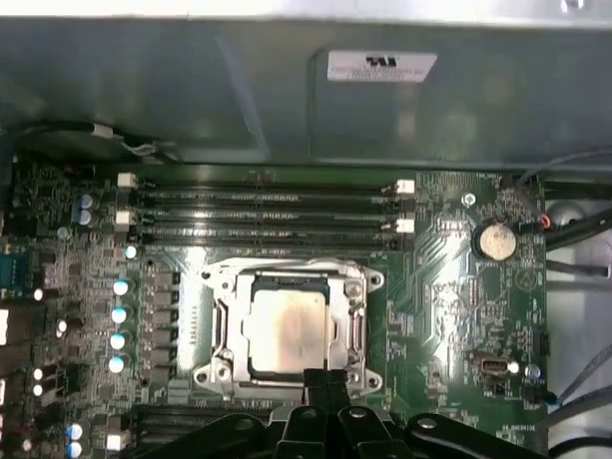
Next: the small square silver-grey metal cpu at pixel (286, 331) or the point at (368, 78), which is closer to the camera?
The point at (368, 78), I think.
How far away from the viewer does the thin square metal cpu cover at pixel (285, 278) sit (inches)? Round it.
Depth: 8 inches.
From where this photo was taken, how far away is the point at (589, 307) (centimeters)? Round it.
About 23 centimeters.
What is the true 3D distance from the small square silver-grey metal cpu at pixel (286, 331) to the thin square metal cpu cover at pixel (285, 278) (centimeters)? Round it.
About 3 centimeters.
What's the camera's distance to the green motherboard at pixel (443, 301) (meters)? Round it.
Approximately 0.22 meters.
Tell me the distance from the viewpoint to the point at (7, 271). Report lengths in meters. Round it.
Close to 0.21 meters.
